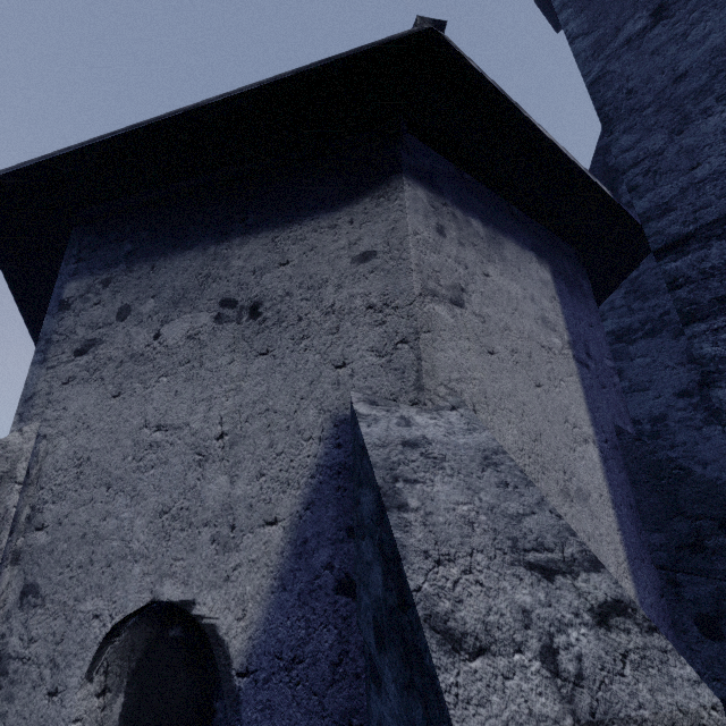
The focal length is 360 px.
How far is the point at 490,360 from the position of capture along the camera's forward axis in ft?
8.57

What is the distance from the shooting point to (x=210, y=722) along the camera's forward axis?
1981 mm

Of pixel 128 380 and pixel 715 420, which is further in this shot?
pixel 715 420

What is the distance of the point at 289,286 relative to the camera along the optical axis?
2646 millimetres

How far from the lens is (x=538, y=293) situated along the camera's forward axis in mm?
3430

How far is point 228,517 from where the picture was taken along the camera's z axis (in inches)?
85.8

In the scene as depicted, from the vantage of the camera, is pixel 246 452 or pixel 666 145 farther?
pixel 666 145

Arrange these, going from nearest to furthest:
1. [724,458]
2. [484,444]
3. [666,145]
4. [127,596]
[484,444] → [127,596] → [666,145] → [724,458]

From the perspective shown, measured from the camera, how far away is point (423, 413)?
204 cm

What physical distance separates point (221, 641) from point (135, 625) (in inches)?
28.4

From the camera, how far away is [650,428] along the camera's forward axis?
5.09m

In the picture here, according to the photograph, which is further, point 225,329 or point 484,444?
point 225,329

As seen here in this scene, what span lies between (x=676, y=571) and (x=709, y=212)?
2.94 metres

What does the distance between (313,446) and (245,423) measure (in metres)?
0.51

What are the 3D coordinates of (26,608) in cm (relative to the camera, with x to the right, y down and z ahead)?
(-217, 158, 234)

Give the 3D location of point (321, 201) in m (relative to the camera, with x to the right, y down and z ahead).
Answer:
(-0.32, -1.27, 2.85)

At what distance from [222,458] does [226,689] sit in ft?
3.85

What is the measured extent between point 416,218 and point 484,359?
1.13 meters

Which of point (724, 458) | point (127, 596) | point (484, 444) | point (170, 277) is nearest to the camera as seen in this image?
point (484, 444)

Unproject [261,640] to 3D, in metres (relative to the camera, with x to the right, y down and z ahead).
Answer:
(-0.53, 1.46, 1.90)

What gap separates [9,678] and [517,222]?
5.21 metres

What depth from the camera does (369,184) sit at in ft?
9.09

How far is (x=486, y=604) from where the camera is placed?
1.08 m
